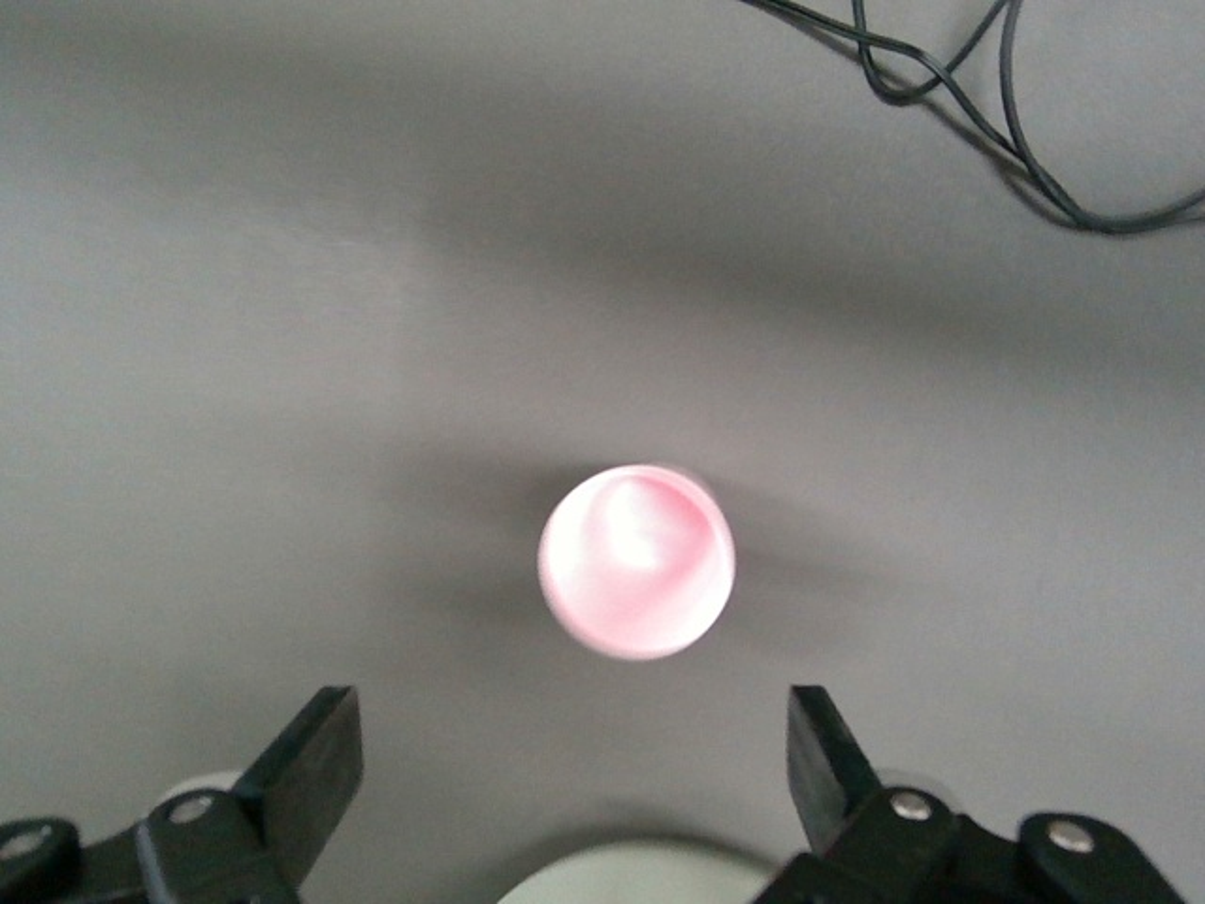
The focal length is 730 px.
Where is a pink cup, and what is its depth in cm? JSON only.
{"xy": [637, 564], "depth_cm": 35.1}
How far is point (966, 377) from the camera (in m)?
0.342
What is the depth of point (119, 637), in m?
0.445
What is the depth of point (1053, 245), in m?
0.330
